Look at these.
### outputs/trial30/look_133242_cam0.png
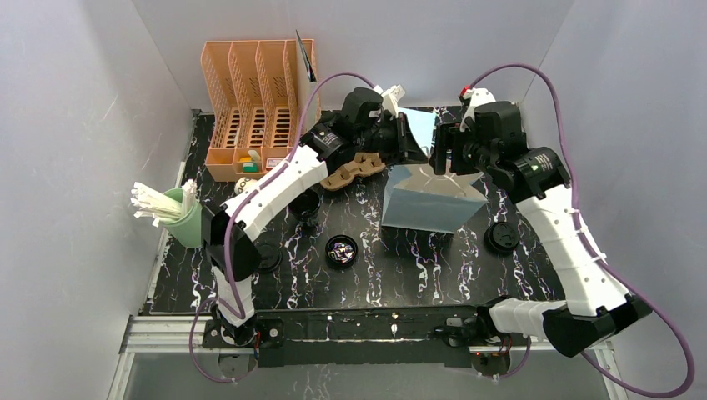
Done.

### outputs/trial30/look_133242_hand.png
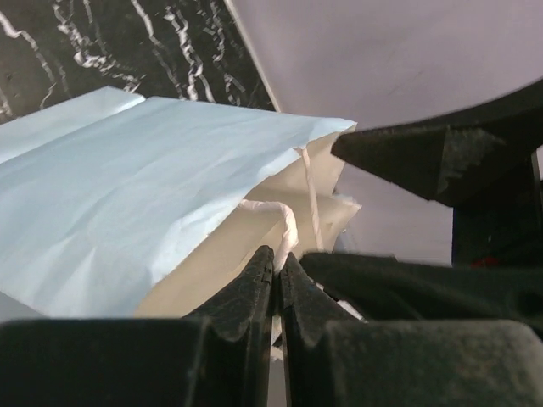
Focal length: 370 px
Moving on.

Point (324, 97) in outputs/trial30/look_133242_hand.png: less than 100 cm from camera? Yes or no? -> yes
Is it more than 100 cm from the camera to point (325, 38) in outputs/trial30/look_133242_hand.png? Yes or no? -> no
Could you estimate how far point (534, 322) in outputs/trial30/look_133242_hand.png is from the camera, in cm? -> approximately 10.0 cm
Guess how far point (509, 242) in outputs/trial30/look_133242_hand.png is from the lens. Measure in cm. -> approximately 15.5 cm
